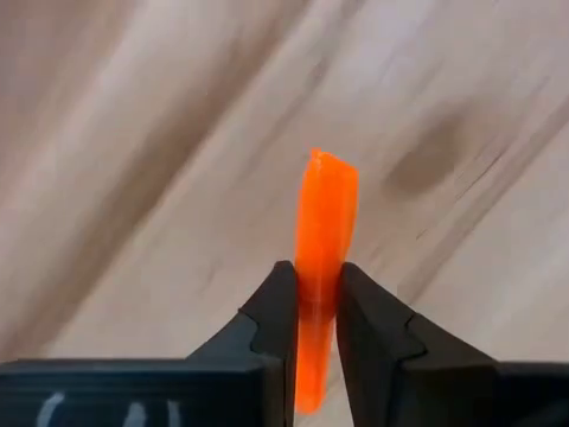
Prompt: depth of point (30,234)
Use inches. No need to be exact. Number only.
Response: 5

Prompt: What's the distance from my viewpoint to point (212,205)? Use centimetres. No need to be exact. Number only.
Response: 13

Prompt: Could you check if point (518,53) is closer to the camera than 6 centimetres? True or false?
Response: False.

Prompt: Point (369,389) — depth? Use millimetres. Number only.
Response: 74

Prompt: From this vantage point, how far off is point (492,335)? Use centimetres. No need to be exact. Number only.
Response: 15

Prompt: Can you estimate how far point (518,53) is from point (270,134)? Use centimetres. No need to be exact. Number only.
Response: 9

